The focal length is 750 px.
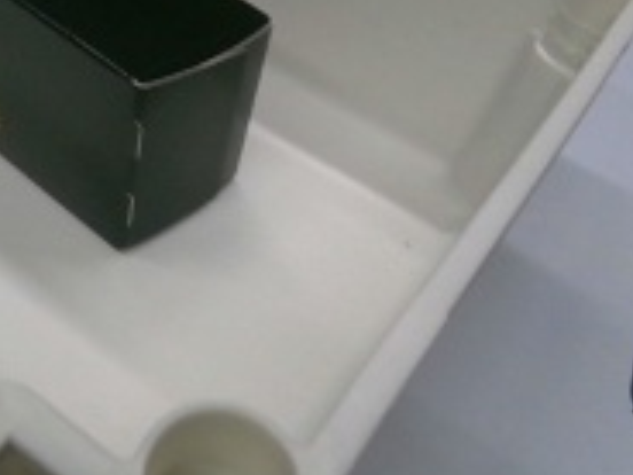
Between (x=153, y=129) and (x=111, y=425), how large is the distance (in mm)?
67

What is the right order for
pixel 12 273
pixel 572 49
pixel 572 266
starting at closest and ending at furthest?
pixel 12 273 < pixel 572 49 < pixel 572 266

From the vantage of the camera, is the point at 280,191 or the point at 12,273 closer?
the point at 12,273

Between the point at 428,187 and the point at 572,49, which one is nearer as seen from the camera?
the point at 572,49

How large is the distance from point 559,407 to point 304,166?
0.100m

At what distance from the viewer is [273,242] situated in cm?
21.2

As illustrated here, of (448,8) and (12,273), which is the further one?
(448,8)

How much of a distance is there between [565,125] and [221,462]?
0.290 ft

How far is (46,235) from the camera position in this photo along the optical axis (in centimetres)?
19.2

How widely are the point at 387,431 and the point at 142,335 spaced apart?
0.064m

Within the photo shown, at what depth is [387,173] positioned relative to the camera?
24.6 cm

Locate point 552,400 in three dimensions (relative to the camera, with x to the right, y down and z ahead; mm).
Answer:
(62, 43, 209)

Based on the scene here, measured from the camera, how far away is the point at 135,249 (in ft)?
0.644

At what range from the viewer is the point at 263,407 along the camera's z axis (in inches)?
6.93

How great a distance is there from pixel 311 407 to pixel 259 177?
0.256 ft

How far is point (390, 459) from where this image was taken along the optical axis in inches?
7.22

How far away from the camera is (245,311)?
0.193 metres

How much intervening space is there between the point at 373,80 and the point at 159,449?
18.8 centimetres

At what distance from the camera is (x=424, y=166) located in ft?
0.819

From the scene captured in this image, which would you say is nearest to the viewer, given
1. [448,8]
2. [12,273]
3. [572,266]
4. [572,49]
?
[12,273]

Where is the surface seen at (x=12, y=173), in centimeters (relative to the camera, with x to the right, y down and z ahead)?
(-8.6, -1.8, 20.2)

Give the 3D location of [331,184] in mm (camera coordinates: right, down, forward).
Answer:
(4, -17, 236)

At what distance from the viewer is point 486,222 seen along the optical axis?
0.114 meters
